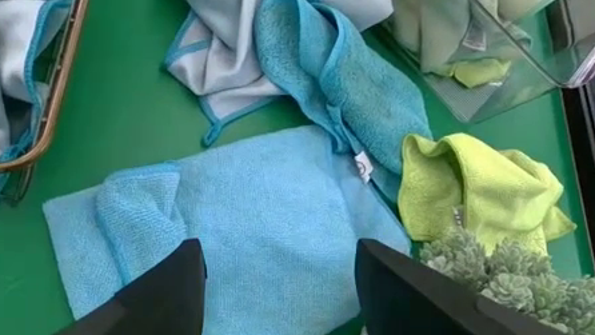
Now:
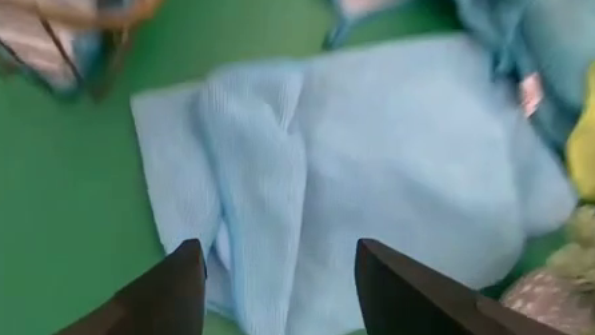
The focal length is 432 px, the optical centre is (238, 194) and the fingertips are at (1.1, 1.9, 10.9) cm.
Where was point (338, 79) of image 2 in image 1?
[209, 170]
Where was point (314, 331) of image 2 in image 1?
out of view
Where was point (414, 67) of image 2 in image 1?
[271, 155]
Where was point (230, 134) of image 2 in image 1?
[124, 223]
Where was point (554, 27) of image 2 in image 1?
[368, 117]
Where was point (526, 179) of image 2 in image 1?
[371, 229]
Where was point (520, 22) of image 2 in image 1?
[342, 115]
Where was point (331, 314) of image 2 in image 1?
out of view
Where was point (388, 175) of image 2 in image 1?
[255, 242]
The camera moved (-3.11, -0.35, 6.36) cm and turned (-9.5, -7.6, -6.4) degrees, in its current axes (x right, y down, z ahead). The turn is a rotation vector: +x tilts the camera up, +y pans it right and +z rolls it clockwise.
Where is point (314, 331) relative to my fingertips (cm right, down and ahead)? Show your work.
Match in image 1: out of view, so can't triangulate
Estimated depth ≈ 23.0 cm
Right of the camera = (x - centre x) · depth / focal length = (314 - 238) · 23.0 / 432 = 4.0 cm
Down from the camera = (y - centre y) · depth / focal length = (331 - 194) · 23.0 / 432 = 7.3 cm
Offset = (right, down, depth) - fingertips = (4.0, 7.3, 23.0) - (1.1, 1.9, 10.9) = (2.9, 5.4, 12.1) cm
Between the fingers? no
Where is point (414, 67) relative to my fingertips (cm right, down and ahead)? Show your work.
Match in image 1: (271, 155)
Lens distortion: small
Corrected for the turn = (271, 155) rotated by (9.5, 7.6, 6.4) degrees = (340, 87)
Shift in x = 340 - 414 = -74 px
Pixels from centre = 340 - 238 = 102 px
Depth = (focal length · move right - pixels from centre · move ahead) / shift = (432 · (-3.11) - 102 · 6.36) / (-74) = (-1343.52 - 648.72) / (-74) = -1992.24 / (-74) = 26.9 cm
Right of the camera = (x - centre x) · depth / focal length = (414 - 238) · 26.9 / 432 = 11.0 cm
Down from the camera = (y - centre y) · depth / focal length = (67 - 194) · 26.9 / 432 = -7.9 cm
Offset = (right, down, depth) - fingertips = (11.0, -7.9, 26.9) - (1.1, 1.9, 10.9) = (9.9, -9.8, 16.0) cm
Between the fingers? no
